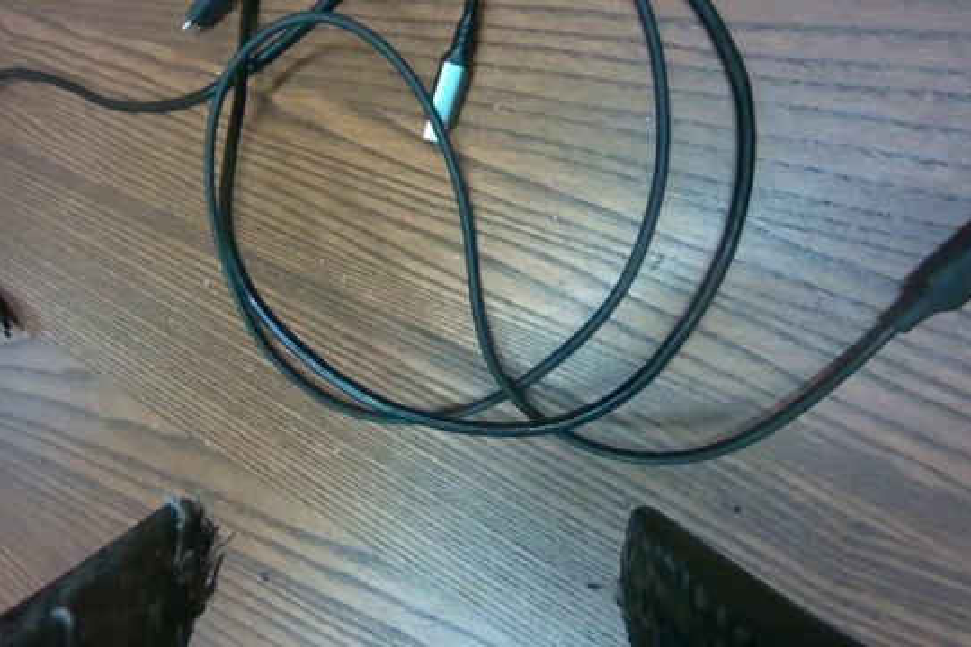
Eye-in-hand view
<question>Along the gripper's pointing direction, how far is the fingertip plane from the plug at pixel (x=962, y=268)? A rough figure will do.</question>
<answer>76 mm</answer>
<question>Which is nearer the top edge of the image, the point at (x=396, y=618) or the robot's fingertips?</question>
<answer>the robot's fingertips</answer>
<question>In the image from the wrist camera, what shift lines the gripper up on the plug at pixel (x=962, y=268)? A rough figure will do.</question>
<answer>right: 144 mm / up: 19 mm</answer>
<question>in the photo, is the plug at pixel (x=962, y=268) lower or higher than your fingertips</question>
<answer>higher</answer>
